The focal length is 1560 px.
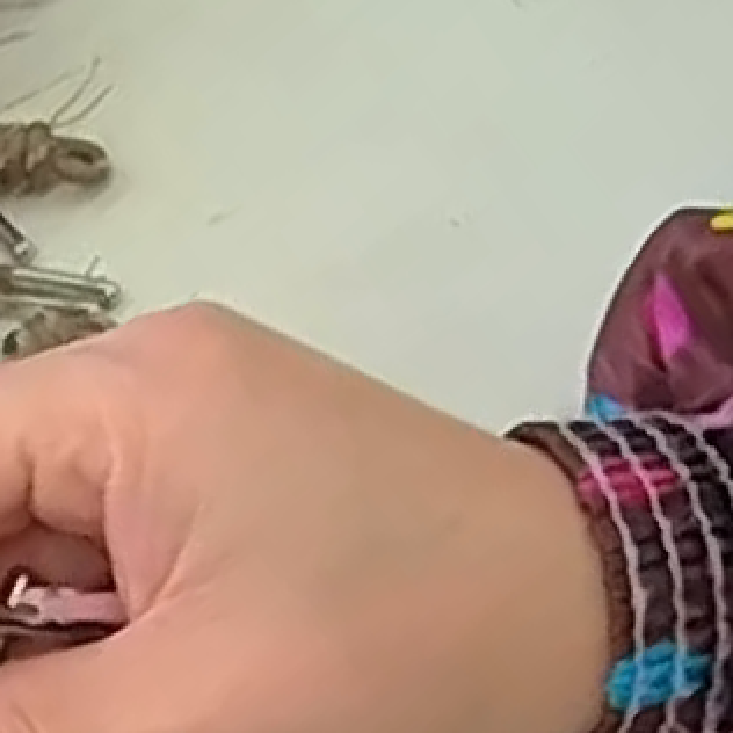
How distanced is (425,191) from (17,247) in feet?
0.324

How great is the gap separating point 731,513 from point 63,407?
0.095 meters

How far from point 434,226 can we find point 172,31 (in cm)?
9.2

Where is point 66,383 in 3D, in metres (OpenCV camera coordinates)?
(-0.039, 0.002, 0.206)

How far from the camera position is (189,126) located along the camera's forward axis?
400 mm

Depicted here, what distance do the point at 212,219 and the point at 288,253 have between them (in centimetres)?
2.1

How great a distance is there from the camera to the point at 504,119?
399mm

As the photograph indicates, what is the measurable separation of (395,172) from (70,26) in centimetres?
9.6

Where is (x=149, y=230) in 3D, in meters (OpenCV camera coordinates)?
(-0.052, -0.033, 0.384)

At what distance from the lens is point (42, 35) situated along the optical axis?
413 mm

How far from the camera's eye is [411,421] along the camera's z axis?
224 millimetres

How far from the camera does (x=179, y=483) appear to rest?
0.205 metres

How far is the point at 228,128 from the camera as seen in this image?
1.310 feet

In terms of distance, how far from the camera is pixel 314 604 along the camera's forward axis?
0.207 metres

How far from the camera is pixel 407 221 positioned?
385 millimetres

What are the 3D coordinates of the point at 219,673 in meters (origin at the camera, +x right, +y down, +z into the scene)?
(-0.019, 0.040, 0.206)

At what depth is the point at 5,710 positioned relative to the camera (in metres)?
0.209

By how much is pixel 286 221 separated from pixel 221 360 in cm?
17.8
